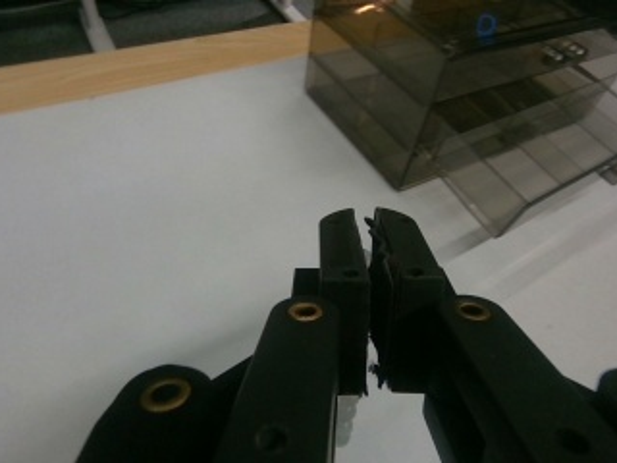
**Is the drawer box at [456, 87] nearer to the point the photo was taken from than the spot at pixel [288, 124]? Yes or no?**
yes

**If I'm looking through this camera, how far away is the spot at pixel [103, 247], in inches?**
approx. 9.4 inches

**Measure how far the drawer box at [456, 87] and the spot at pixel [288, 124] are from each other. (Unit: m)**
approx. 0.133 meters

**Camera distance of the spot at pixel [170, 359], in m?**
approx. 0.205 meters

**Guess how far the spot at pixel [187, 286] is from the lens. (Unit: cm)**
approx. 23.0 centimeters

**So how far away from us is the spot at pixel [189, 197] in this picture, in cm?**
approx. 26.9 centimeters

